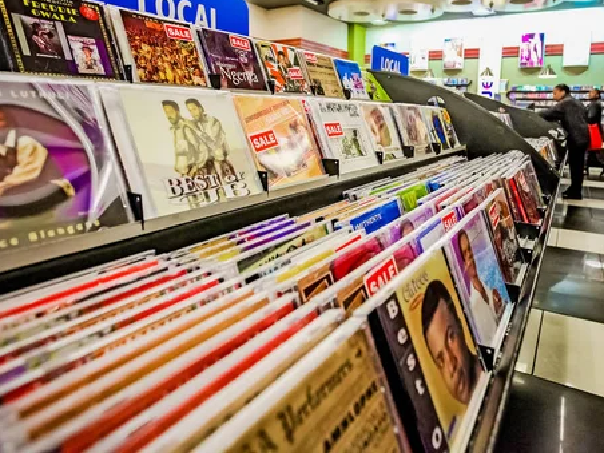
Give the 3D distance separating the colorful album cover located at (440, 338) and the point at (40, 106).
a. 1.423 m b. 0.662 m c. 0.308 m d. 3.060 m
c.
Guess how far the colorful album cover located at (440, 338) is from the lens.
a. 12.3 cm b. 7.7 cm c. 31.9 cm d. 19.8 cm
c.
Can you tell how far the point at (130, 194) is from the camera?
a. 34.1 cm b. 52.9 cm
a.
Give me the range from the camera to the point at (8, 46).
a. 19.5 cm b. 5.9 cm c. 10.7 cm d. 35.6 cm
d.
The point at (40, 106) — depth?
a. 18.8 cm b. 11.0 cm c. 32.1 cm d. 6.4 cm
c.
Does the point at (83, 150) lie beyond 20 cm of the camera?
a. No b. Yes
b.
